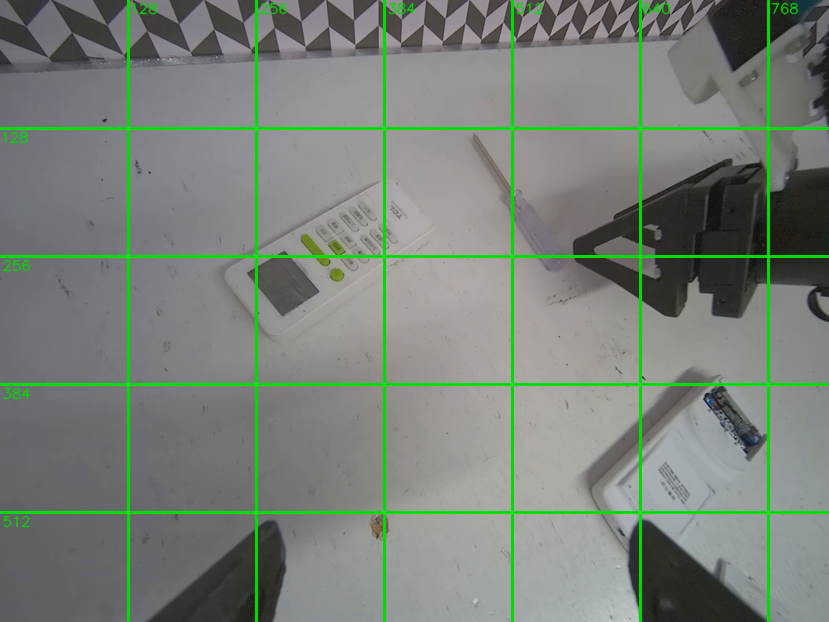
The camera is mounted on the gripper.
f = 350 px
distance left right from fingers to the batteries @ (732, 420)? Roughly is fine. 21 centimetres right
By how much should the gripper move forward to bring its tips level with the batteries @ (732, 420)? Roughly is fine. 14 centimetres
